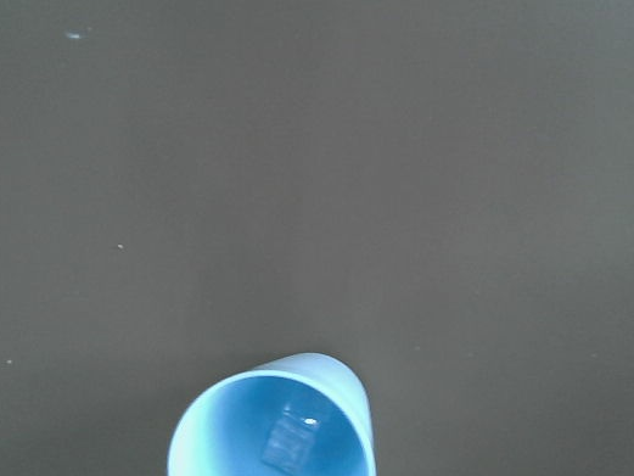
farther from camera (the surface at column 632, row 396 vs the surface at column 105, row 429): surface at column 105, row 429
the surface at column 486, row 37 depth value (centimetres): 26.7
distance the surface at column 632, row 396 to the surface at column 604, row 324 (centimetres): 3.5
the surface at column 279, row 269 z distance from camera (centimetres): 28.6
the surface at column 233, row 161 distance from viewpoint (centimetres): 29.1
